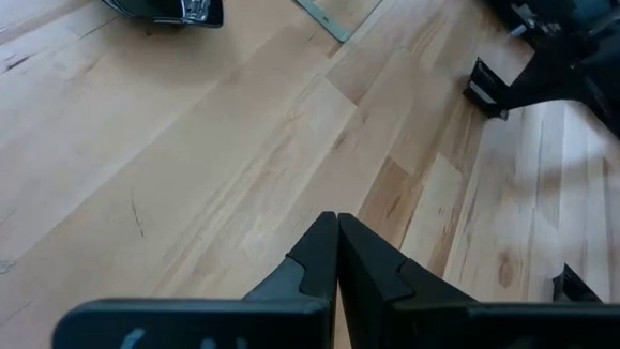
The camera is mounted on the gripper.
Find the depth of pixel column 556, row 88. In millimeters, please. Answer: 348 millimeters.
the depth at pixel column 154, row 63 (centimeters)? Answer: 21.7 centimeters.
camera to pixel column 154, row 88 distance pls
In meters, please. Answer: 0.211 meters.
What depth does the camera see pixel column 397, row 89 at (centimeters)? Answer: 32.9 centimeters.
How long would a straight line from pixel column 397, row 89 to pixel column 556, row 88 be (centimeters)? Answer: 16.7 centimeters.
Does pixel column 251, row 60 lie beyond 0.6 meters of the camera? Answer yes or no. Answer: No.
